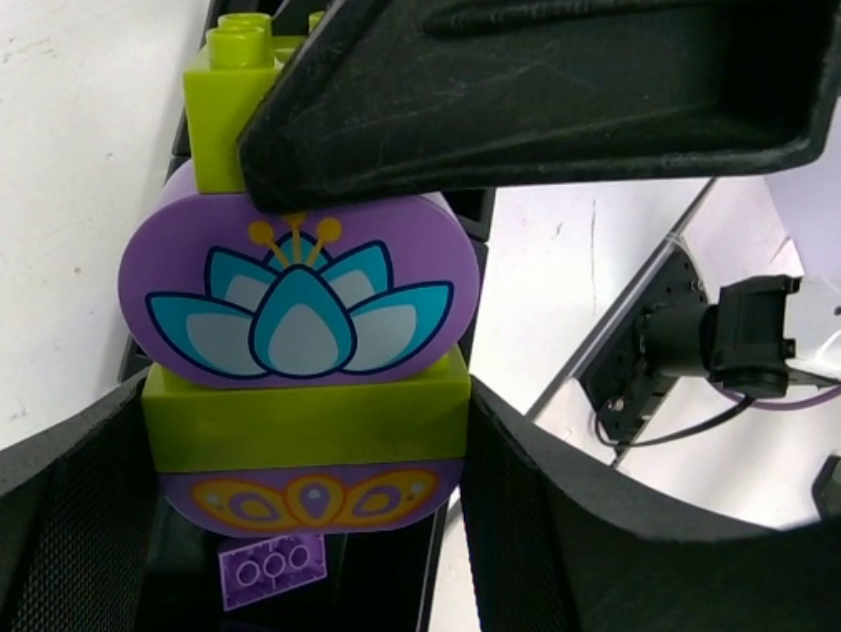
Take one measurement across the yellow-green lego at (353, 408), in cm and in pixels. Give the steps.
Physical span: about 6.2 cm
Opposite edges: (146, 421), (468, 401)
Span in pixels = sqrt((468 - 146)^2 + (421 - 401)^2) = 323 px
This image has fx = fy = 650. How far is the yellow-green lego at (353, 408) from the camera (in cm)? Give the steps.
Distance = focal length * physical span / span in pixels = 650 * 6.2 / 323 = 12.5 cm
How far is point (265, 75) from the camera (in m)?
0.098
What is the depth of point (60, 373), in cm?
32.9
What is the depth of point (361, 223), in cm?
10.7
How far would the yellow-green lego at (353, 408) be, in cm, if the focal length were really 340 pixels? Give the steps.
Distance = focal length * physical span / span in pixels = 340 * 6.2 / 323 = 6.5 cm
